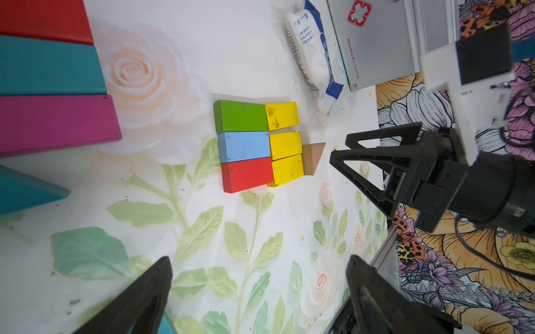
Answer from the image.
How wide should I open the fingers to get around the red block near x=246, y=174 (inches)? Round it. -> About 1 inch, judging by the image.
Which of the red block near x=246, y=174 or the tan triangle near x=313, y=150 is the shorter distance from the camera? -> Closer: the red block
